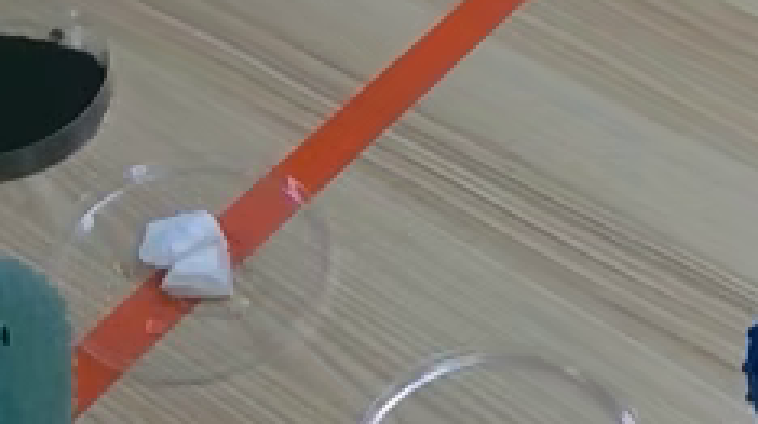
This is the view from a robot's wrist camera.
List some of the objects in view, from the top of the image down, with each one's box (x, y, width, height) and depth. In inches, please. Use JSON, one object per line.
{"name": "clear petri dish", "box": [49, 162, 281, 223], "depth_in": 16.6}
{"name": "white stone", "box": [139, 210, 88, 59], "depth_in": 16.5}
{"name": "white stone", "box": [162, 240, 71, 61], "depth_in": 16.2}

